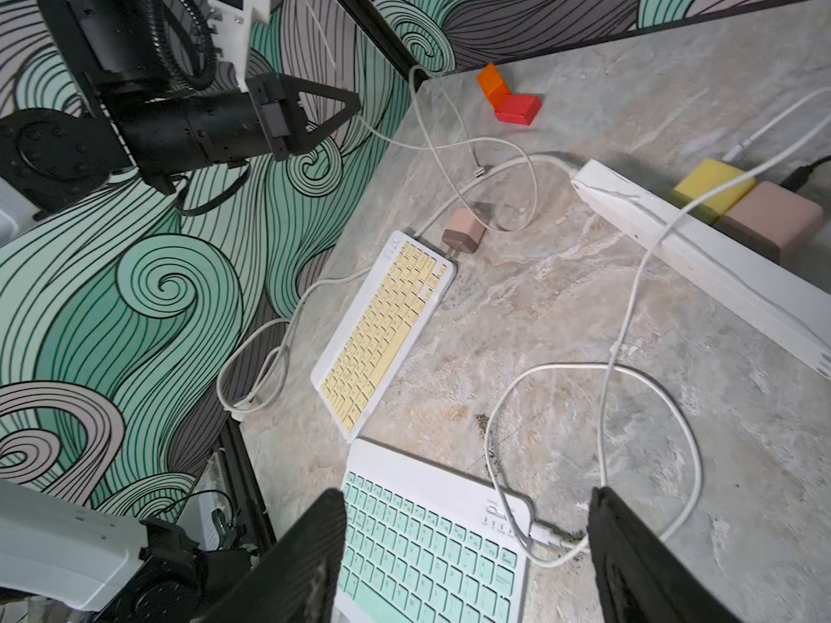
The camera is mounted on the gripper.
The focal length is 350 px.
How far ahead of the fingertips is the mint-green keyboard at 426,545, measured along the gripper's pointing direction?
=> 13.5 cm
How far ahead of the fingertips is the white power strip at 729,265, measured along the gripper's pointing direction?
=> 14.4 cm
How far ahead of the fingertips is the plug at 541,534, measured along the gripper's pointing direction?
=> 10.4 cm
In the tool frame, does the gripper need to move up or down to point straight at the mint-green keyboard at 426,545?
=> down
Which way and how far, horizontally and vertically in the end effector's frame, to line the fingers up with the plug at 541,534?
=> right by 6.1 cm; down by 17.4 cm
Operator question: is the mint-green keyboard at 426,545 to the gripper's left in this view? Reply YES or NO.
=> YES
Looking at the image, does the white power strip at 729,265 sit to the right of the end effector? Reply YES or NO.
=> YES
